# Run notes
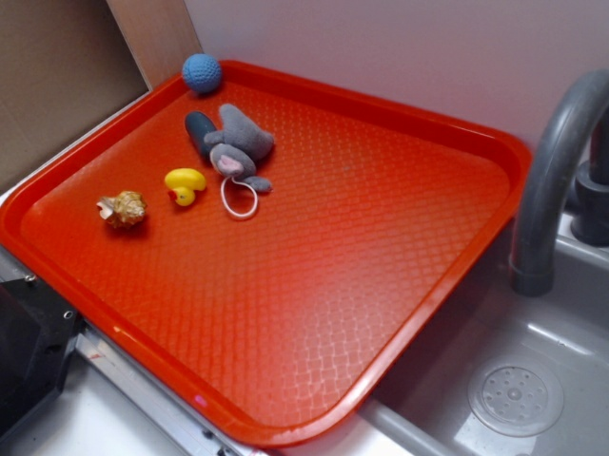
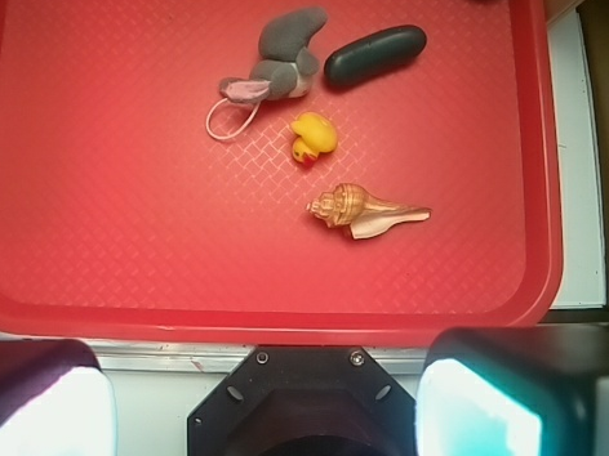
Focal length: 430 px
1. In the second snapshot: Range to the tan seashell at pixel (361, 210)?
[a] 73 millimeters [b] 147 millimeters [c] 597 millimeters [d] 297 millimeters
[d] 297 millimeters
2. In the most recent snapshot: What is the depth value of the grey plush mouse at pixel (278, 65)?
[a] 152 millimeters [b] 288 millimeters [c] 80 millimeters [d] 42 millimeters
[b] 288 millimeters
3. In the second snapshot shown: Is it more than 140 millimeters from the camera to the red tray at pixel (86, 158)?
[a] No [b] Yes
[b] Yes
